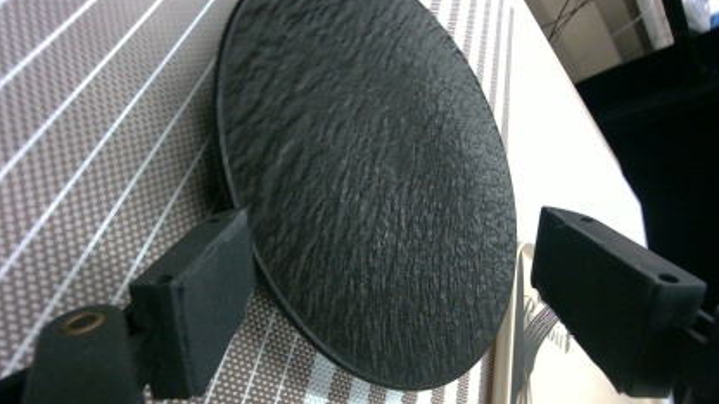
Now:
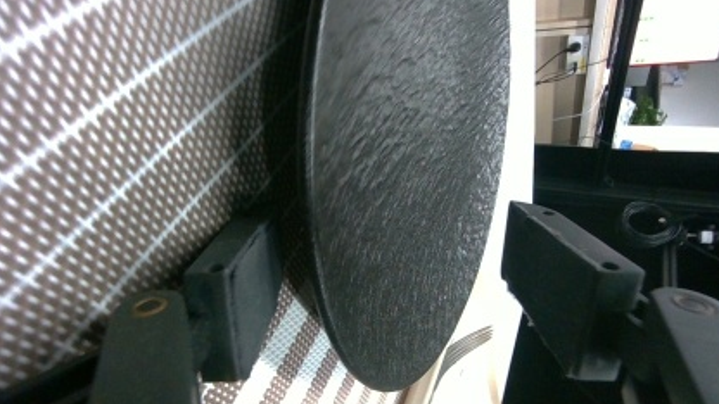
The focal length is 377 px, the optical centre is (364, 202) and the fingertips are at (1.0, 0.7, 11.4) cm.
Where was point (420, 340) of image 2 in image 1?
[463, 335]
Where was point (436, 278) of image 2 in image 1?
[466, 274]
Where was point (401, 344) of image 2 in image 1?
[437, 344]
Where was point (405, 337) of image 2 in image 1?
[440, 337]
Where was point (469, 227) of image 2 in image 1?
[489, 214]
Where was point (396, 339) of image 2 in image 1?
[429, 342]
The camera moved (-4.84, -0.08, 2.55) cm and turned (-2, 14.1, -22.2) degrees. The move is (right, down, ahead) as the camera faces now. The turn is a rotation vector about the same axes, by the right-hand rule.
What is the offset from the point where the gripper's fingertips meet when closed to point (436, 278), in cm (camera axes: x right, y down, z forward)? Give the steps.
Same point in image 1: (466, 274)
Lens distortion: small
With the camera's turn undone = (466, 274) rotated by (2, -14.1, 22.2) degrees = (342, 274)
Disparity in x = 342 - 436 = -94 px
Pixels from centre = 342 - 364 = -22 px
Depth = (focal length * move right - pixels from centre * move ahead) / disparity = (377 * (-4.84) - (-22) * 2.55) / (-94) = (-1824.68 - (-56.1)) / (-94) = -1768.58 / (-94) = 18.8 cm
Right of the camera = (x - centre x) * depth / focal length = (436 - 364) * 18.8 / 377 = 3.6 cm
Down from the camera = (y - centre y) * depth / focal length = (278 - 202) * 18.8 / 377 = 3.8 cm
From the fingertips = (right, down, depth) - fingertips = (3.6, 3.8, 18.8) - (1.0, 0.7, 11.4) = (2.6, 3.1, 7.4) cm
Between the fingers? no
